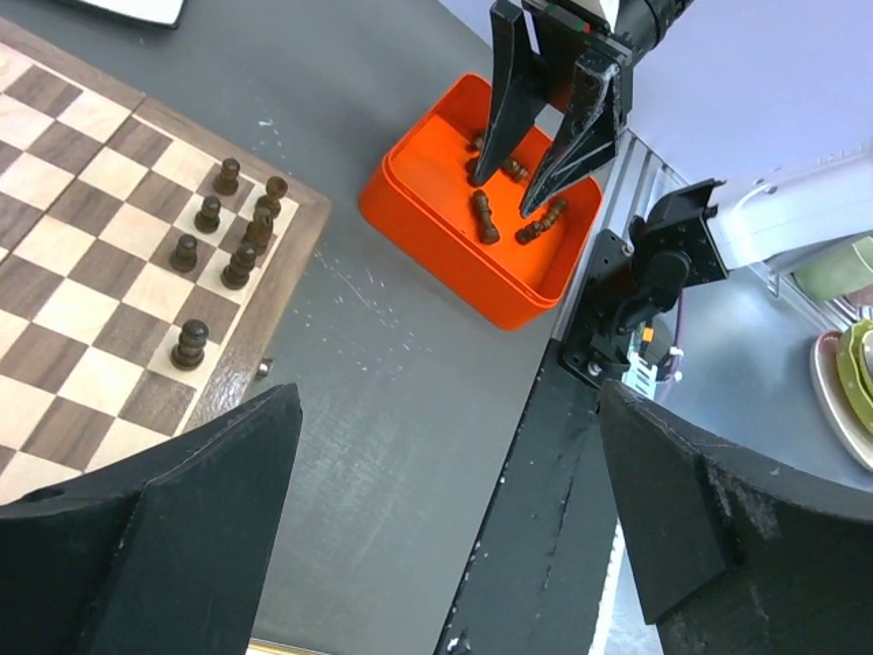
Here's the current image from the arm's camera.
Q: With sorted(objs, key=lambda o: -o.x), would the checked wooden chessboard located at (x=107, y=173) appear after or before a detection at the image's centre column?
A: After.
Q: If the image were rotated by four quarter turns, would the checked wooden chessboard located at (x=107, y=173) sit on the right or left?
A: Left.
